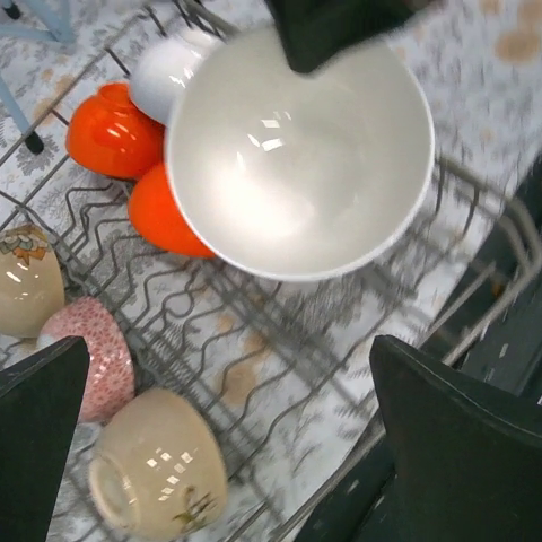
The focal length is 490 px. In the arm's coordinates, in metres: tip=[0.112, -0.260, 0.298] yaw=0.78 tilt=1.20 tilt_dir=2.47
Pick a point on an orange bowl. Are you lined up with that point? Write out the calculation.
Orange bowl: pixel (115, 138)
Where the gripper would land if it went straight down: (330, 396)
Offset right in the picture: about -0.177 m
Offset up in the picture: about 0.230 m
Picture right, in the arm's axes = (cos(yaw), sin(yaw)) = (cos(0.78), sin(0.78)) = (0.711, 0.703)
Picture up, in the arm's axes = (-sin(yaw), cos(yaw)) = (-0.703, 0.711)
Move = offset right * picture right + offset up * picture up = -0.177 * (0.711, 0.703) + 0.230 * (-0.703, 0.711) = (-0.288, 0.039) m
Target = tip + move = (0.112, -0.260) + (-0.288, 0.039) = (-0.176, -0.221) m
Distance to move = sqrt((-0.288)^2 + 0.039^2) = 0.291 m
Lined up (within 0.02 m)? 0.291 >= 0.02, so no
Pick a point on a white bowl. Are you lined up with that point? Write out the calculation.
White bowl: pixel (298, 151)
Where the gripper would land if it went straight down: (330, 396)
Offset right in the picture: about 0.009 m (measured parallel to the ground, though from here the point appears left of the landing spot)
Offset up in the picture: about 0.116 m
Picture right, in the arm's axes = (cos(yaw), sin(yaw)) = (cos(0.78), sin(0.78)) = (0.711, 0.703)
Picture up, in the arm's axes = (-sin(yaw), cos(yaw)) = (-0.703, 0.711)
Move = offset right * picture right + offset up * picture up = 0.009 * (0.711, 0.703) + 0.116 * (-0.703, 0.711) = (-0.075, 0.089) m
Target = tip + move = (0.112, -0.260) + (-0.075, 0.089) = (0.037, -0.171) m
Distance to move = sqrt((-0.075)^2 + 0.089^2) = 0.116 m
Lined up (within 0.02 m)? 0.116 >= 0.02, so no
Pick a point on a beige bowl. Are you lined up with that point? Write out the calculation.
Beige bowl: pixel (158, 474)
Where the gripper would land if it went straight down: (330, 396)
Offset right in the picture: about -0.113 m
Offset up in the picture: about -0.059 m
Picture right, in the arm's axes = (cos(yaw), sin(yaw)) = (cos(0.78), sin(0.78)) = (0.711, 0.703)
Picture up, in the arm's axes = (-sin(yaw), cos(yaw)) = (-0.703, 0.711)
Move = offset right * picture right + offset up * picture up = -0.113 * (0.711, 0.703) + (-0.059) * (-0.703, 0.711) = (-0.039, -0.121) m
Target = tip + move = (0.112, -0.260) + (-0.039, -0.121) = (0.073, -0.381) m
Distance to move = sqrt((-0.039)^2 + (-0.121)^2) = 0.127 m
Lined up (within 0.02 m)? 0.127 >= 0.02, so no
